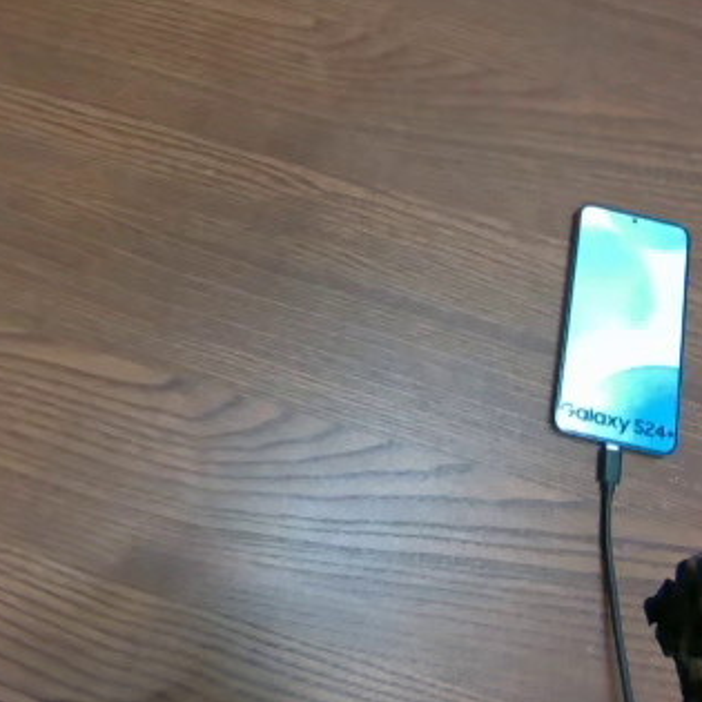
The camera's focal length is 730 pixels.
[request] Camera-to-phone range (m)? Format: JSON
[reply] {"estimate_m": 0.456}
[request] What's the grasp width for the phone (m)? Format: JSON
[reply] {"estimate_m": 0.076}
